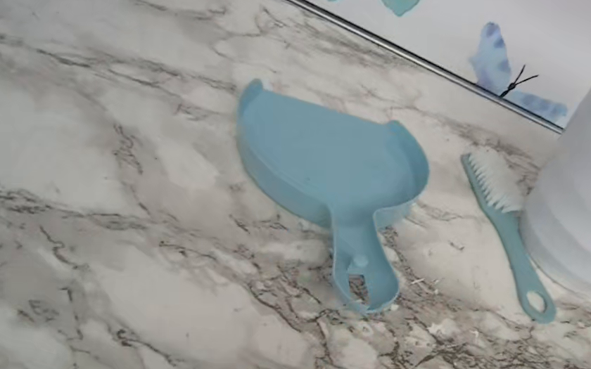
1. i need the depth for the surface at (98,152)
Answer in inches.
Roughly 11.9 in.
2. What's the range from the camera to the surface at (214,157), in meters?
Roughly 0.326 m.
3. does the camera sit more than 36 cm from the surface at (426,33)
Yes.
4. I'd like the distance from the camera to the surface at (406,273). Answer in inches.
Roughly 11.8 in.
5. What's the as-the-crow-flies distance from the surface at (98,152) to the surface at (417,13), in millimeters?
Roughly 369 mm.
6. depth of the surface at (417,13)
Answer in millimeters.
Roughly 532 mm.
